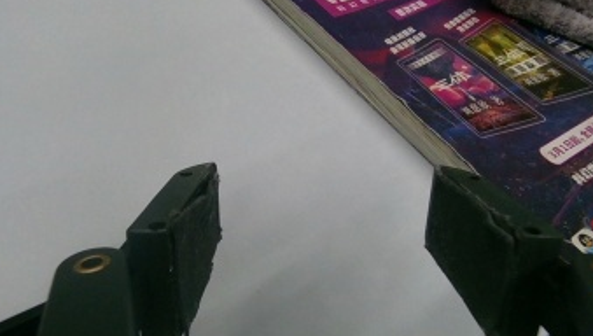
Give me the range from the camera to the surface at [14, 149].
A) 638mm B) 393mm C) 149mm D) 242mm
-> C) 149mm
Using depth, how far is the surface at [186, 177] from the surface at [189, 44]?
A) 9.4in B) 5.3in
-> B) 5.3in
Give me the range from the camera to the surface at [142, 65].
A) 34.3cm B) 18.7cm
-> B) 18.7cm
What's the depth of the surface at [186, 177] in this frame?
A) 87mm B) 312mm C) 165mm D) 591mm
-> A) 87mm
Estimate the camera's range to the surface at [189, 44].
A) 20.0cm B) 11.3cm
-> A) 20.0cm
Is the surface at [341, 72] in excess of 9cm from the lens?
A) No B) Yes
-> B) Yes
